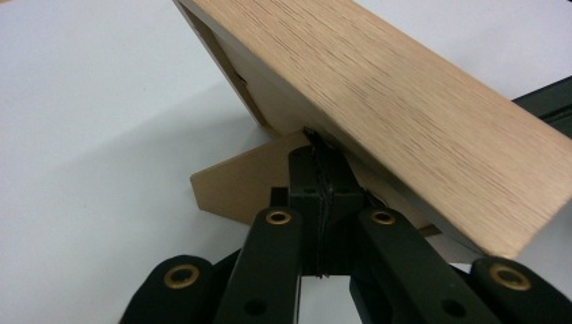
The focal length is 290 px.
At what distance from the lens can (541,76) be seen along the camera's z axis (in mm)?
271

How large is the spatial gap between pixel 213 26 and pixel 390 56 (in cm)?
5.1

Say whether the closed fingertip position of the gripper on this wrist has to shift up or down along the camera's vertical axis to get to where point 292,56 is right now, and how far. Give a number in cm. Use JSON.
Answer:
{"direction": "up", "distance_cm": 2.8}

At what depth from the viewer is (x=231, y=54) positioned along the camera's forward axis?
120 millimetres

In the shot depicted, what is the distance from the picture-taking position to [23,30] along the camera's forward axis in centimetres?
23.1

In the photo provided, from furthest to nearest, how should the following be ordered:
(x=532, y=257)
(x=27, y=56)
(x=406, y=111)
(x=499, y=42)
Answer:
1. (x=499, y=42)
2. (x=27, y=56)
3. (x=532, y=257)
4. (x=406, y=111)

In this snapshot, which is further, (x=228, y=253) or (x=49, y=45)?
(x=49, y=45)

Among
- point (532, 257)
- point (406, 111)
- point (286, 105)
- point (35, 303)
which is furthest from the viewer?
point (532, 257)

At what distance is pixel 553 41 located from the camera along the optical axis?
30.8cm

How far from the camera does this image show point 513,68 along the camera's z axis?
27.3cm

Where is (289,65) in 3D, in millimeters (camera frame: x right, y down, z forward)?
(1, -23, 71)

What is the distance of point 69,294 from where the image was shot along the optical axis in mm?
135

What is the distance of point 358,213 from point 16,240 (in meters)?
0.172

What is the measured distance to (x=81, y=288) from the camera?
13.7 centimetres

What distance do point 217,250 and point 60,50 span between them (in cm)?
20.2

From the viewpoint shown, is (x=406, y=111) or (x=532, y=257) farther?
(x=532, y=257)

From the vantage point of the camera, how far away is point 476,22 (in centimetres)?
31.2

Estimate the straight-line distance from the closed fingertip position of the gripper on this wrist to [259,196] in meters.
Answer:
0.037

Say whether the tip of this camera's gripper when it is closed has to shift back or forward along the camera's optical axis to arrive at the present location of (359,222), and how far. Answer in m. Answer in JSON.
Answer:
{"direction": "back", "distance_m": 0.046}

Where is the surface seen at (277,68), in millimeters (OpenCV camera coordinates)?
(-2, -23, 71)

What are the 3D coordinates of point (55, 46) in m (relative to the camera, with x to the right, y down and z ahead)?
(-0.178, -0.089, 0.224)

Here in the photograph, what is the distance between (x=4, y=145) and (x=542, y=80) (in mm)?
420

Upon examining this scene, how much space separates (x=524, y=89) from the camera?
10.10 inches

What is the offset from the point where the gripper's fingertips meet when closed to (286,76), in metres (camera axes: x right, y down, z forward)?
(-0.010, -0.022, -0.042)

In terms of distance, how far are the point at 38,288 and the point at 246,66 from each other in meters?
0.140

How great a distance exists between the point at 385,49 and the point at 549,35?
37.4 cm

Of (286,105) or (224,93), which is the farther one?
(224,93)
